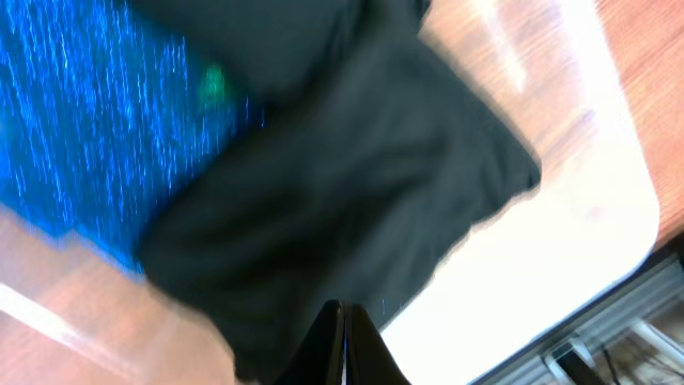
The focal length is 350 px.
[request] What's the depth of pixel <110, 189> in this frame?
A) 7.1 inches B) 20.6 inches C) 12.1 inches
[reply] A) 7.1 inches
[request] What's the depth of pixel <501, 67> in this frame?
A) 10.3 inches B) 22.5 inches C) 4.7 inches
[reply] A) 10.3 inches
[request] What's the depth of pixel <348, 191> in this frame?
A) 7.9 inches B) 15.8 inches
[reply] A) 7.9 inches
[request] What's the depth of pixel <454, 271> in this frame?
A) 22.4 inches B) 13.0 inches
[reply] B) 13.0 inches
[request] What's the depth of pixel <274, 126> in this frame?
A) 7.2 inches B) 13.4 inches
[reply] A) 7.2 inches
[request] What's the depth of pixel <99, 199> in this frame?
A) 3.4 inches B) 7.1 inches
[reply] B) 7.1 inches
